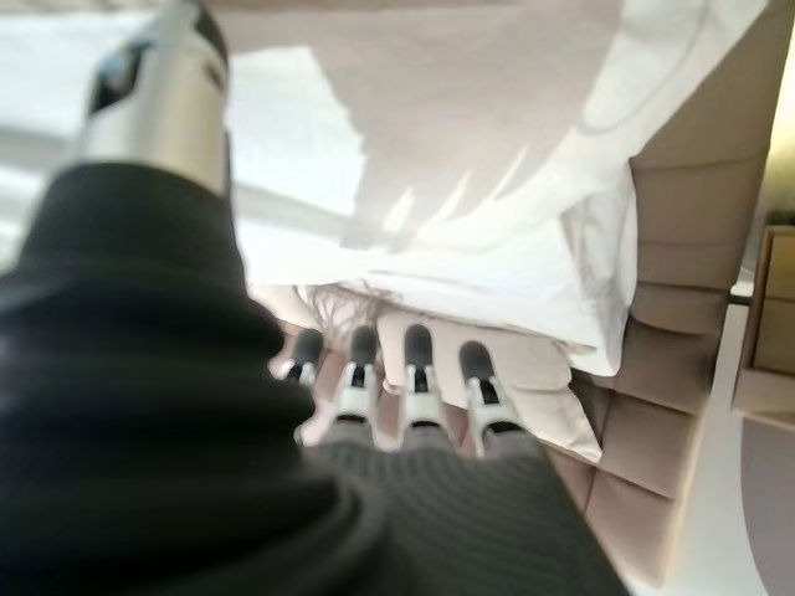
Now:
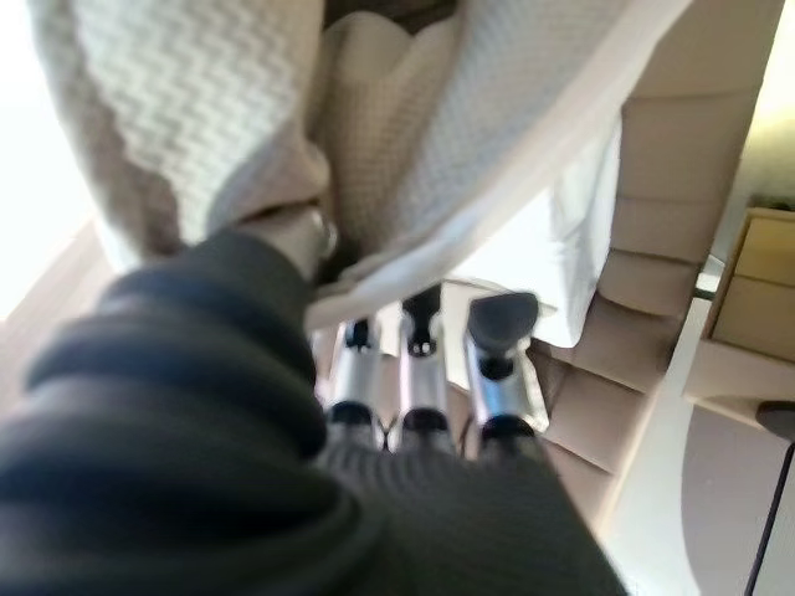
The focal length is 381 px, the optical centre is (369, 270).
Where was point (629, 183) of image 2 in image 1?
[649, 231]
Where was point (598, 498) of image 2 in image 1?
[661, 525]
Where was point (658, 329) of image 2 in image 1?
[697, 347]
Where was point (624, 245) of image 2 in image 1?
[651, 278]
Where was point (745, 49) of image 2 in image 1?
[749, 125]
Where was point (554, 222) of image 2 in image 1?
[585, 284]
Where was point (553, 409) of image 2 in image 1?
[603, 438]
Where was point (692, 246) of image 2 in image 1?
[719, 274]
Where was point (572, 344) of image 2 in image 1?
[612, 373]
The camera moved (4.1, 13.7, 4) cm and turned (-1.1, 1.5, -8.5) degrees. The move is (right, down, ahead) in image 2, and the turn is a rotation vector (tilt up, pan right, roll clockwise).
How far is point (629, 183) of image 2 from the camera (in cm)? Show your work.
Match in image 1: (649, 231)
Lens distortion: too large to triangulate
Depth ~ 65.5 cm
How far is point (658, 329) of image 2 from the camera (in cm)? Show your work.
Match in image 1: (697, 347)
Lens distortion: too large to triangulate
Depth ~ 88.6 cm
